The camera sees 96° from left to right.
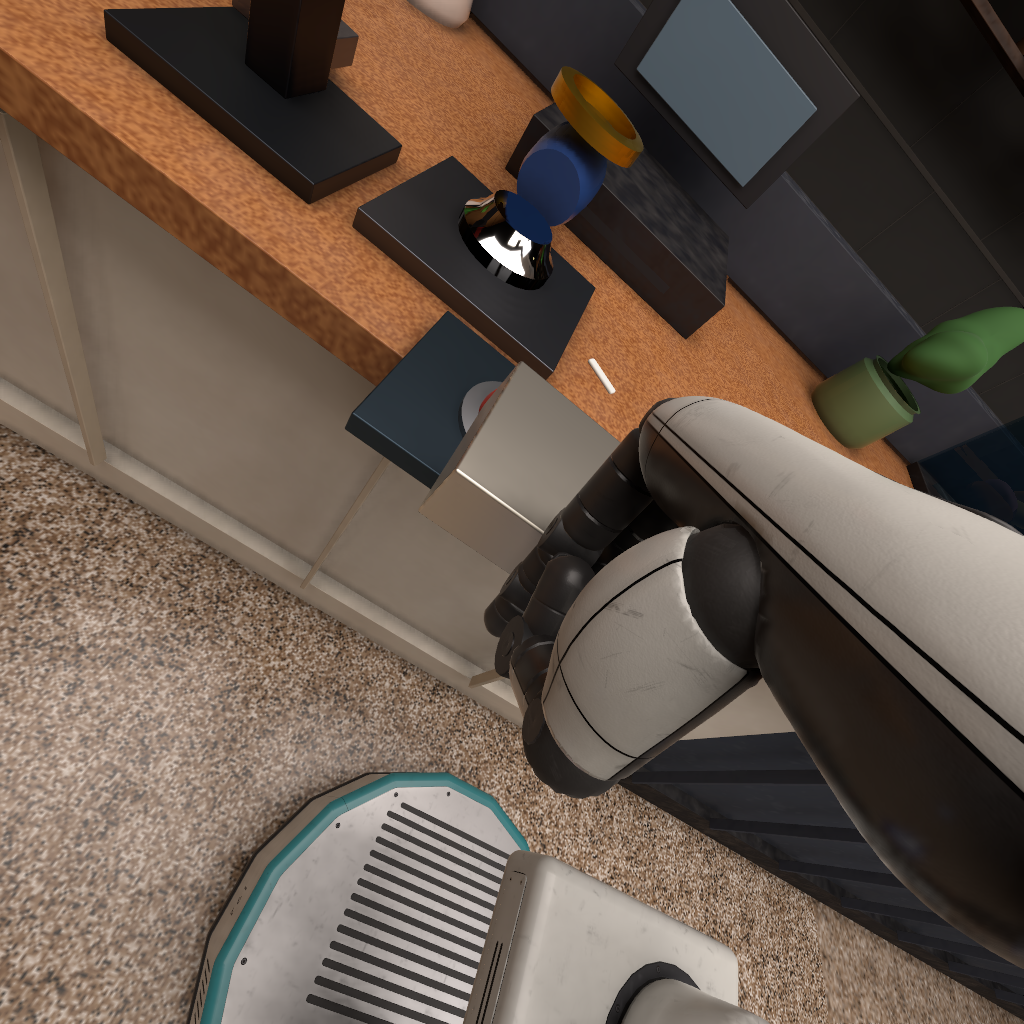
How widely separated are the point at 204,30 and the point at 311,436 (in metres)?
0.48

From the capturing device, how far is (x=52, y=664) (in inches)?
36.66

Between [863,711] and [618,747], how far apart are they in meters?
0.06

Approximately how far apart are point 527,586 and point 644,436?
0.09 metres

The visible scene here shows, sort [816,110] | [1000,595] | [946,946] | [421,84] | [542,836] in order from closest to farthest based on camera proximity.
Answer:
1. [1000,595]
2. [421,84]
3. [816,110]
4. [542,836]
5. [946,946]

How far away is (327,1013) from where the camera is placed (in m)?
0.74

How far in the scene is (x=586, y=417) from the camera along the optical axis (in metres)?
0.31

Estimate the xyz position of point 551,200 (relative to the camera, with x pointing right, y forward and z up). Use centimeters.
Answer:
(5.5, 64.3, 43.3)

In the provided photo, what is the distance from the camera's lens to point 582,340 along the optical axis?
0.69m

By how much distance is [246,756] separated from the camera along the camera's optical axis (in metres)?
1.03

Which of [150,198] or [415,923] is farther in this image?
[415,923]

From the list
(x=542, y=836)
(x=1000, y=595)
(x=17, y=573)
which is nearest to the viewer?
(x=1000, y=595)

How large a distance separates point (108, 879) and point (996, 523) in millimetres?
1315

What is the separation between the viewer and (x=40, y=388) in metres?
0.96

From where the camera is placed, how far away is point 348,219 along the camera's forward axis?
0.53 metres

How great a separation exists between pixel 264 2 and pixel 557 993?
0.98 m

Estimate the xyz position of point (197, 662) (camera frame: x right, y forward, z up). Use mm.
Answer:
(-719, 1058, -344)

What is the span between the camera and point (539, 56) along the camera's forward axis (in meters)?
1.04

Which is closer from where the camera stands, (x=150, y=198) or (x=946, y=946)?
(x=150, y=198)

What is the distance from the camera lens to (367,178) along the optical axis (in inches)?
22.71

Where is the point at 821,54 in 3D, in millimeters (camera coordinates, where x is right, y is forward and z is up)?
(527, 788, 778)

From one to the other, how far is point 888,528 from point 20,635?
1.37m
